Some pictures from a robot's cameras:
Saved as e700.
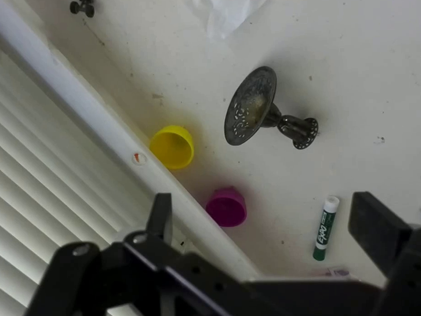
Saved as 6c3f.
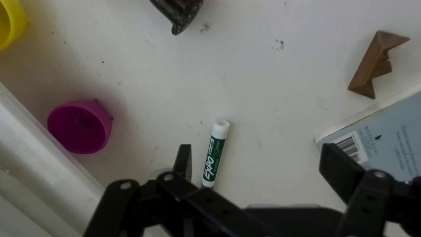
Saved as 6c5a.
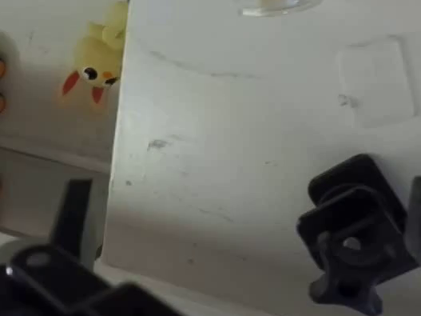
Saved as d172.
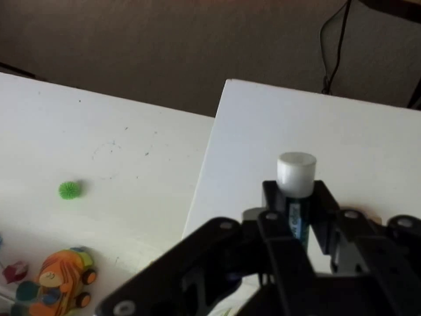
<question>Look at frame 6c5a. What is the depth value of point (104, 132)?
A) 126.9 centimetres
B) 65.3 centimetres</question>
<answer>B) 65.3 centimetres</answer>
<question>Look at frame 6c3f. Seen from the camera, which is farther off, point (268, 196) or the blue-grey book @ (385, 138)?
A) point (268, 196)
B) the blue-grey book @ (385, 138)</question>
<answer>A) point (268, 196)</answer>
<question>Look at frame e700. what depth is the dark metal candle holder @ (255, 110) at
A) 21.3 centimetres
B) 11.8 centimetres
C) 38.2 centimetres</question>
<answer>C) 38.2 centimetres</answer>
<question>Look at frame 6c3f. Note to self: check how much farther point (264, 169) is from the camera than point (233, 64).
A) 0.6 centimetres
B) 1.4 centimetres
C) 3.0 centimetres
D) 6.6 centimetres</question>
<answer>D) 6.6 centimetres</answer>
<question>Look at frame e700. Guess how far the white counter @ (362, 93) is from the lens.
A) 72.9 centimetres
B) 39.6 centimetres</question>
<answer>B) 39.6 centimetres</answer>
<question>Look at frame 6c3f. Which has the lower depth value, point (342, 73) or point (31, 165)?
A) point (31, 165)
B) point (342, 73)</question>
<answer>A) point (31, 165)</answer>
